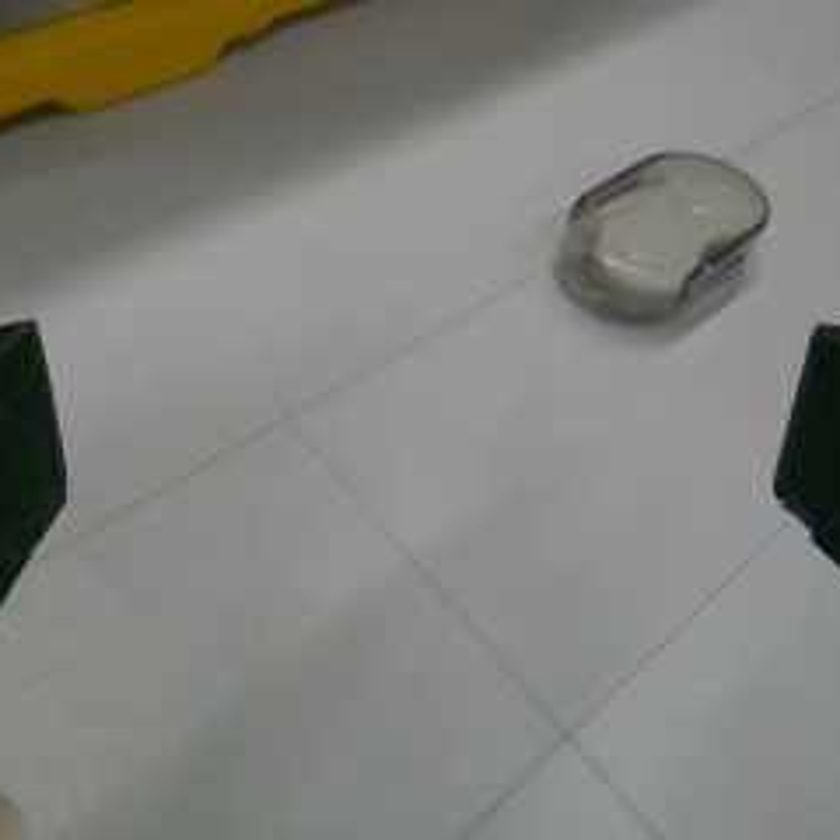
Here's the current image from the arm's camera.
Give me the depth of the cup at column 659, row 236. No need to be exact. Roughly 8 in from the viewpoint.
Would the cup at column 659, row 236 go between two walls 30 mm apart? no
